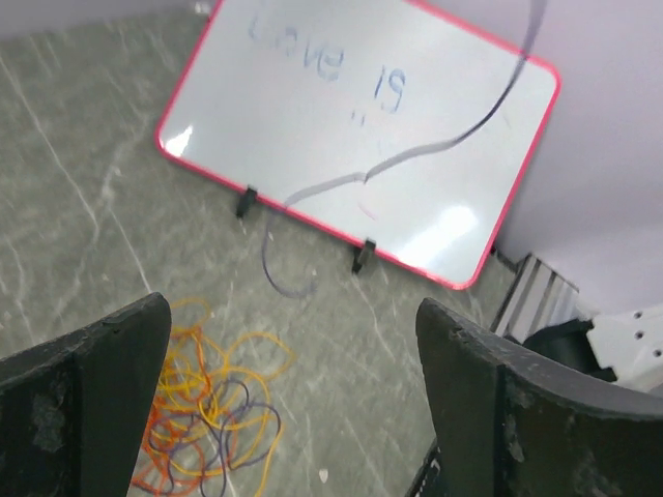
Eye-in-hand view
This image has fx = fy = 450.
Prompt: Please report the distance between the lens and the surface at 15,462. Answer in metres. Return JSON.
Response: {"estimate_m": 0.069}

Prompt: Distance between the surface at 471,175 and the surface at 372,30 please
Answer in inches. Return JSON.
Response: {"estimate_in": 8.3}

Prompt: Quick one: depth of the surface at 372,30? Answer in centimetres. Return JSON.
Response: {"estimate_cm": 53.6}

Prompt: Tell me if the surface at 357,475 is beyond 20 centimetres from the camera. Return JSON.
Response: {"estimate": true}

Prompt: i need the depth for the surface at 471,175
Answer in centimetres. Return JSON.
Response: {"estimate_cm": 54.4}

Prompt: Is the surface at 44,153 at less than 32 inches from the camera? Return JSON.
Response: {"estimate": true}

